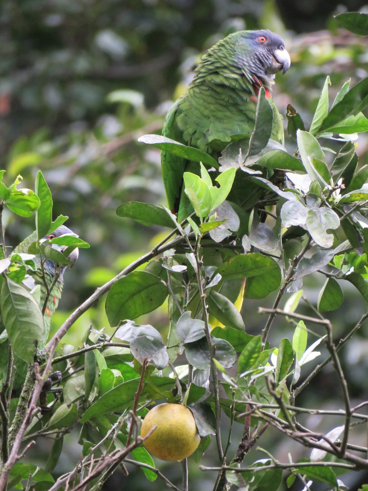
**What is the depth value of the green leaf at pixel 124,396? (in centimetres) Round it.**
81 centimetres

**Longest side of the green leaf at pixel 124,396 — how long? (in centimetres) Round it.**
10 centimetres

